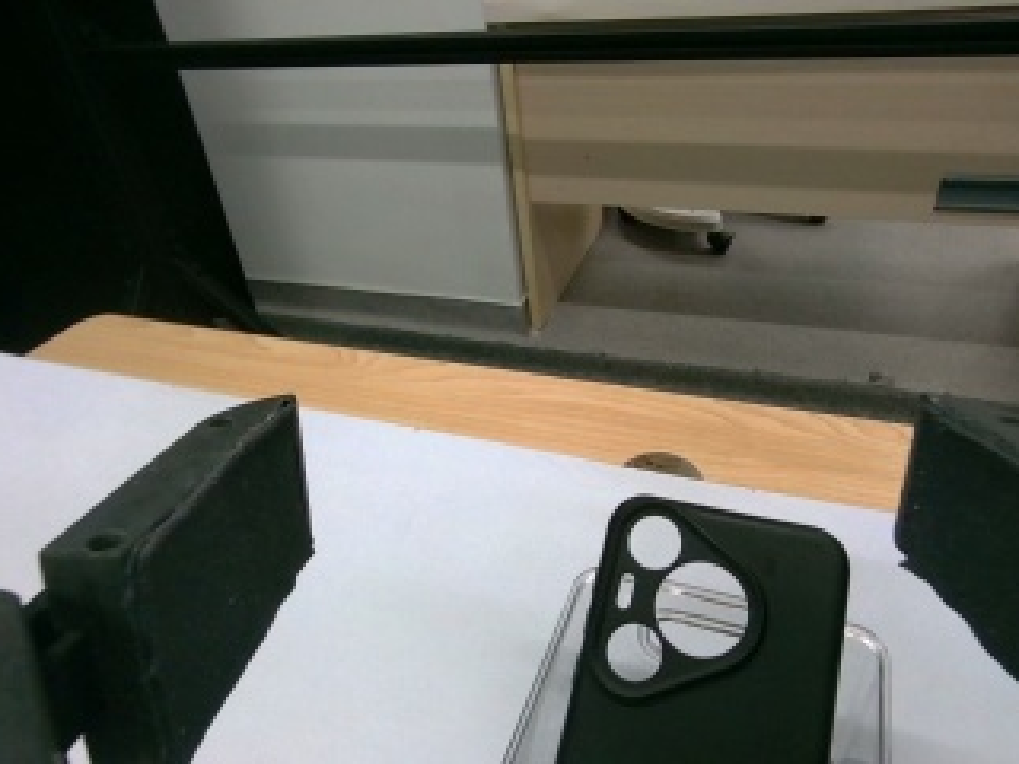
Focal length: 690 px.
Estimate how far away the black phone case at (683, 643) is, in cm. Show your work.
Physical span: about 7.5 cm
Edge pixels: (587, 625), (837, 673)
Span in pixels = sqrt((837 - 587)^2 + (673 - 625)^2) = 255 px
Distance from the camera = focal length * physical span / span in pixels = 690 * 7.5 / 255 = 20.3 cm
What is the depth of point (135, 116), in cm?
135.6
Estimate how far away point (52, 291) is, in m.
1.383
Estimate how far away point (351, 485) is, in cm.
39.2
